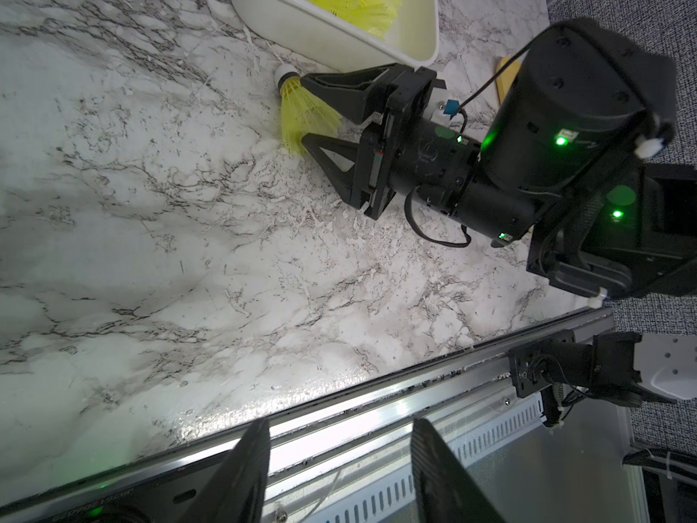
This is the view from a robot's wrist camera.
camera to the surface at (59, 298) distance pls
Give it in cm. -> About 19.8 centimeters
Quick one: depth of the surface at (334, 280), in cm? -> About 31.9 centimeters
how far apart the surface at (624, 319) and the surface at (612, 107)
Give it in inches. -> About 29.8 inches
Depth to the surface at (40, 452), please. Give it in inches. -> About 7.3 inches
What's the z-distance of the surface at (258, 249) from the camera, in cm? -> About 27.8 centimeters
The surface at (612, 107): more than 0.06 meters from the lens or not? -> Yes
